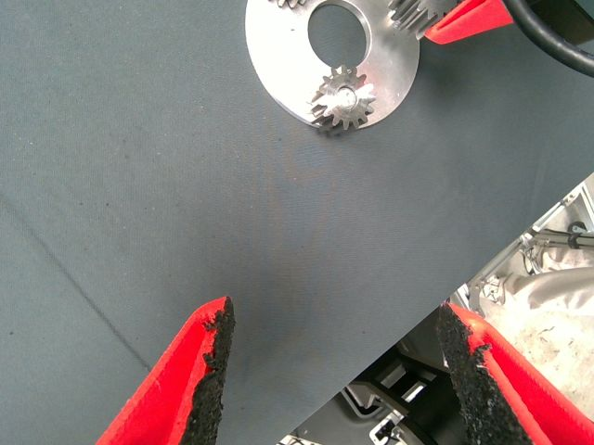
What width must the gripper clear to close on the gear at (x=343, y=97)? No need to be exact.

4cm

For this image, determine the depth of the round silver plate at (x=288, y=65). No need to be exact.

25cm

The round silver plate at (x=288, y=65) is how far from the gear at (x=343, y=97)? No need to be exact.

5cm

